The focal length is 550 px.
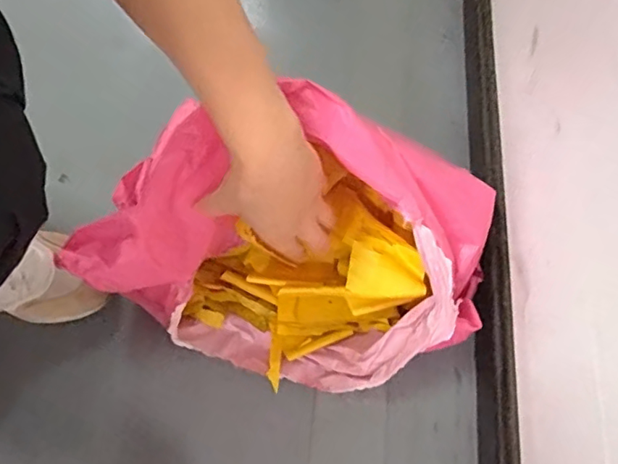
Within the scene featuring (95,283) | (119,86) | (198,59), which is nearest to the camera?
(198,59)

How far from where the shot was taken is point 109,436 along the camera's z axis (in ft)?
1.814

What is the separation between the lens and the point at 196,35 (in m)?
0.330

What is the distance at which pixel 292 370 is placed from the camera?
0.557 metres

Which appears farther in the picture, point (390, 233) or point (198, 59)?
point (390, 233)

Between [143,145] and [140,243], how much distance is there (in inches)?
8.69

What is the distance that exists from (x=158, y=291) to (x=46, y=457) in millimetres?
190

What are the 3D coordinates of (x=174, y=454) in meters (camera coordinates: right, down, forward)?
(-0.133, 0.221, 0.546)

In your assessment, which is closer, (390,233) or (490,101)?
(390,233)

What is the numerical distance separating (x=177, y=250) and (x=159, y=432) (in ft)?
0.657

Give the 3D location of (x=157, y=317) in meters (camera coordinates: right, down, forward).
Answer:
(-0.157, 0.089, 0.569)

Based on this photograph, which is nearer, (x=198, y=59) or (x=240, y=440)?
(x=198, y=59)

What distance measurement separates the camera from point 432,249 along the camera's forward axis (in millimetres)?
459

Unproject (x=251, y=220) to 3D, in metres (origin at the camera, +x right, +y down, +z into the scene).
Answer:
(-0.043, -0.008, 0.406)

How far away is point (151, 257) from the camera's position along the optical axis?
1.512 ft

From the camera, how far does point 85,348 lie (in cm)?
58.9

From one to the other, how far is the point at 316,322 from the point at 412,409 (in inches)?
5.14

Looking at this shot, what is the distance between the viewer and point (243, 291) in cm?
58.0

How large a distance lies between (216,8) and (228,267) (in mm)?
323

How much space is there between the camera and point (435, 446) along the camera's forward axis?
1.808 ft

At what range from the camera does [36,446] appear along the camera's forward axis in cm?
54.0

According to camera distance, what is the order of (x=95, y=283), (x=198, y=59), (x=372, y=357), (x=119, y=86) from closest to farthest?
1. (x=198, y=59)
2. (x=95, y=283)
3. (x=372, y=357)
4. (x=119, y=86)

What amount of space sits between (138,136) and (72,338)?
234mm
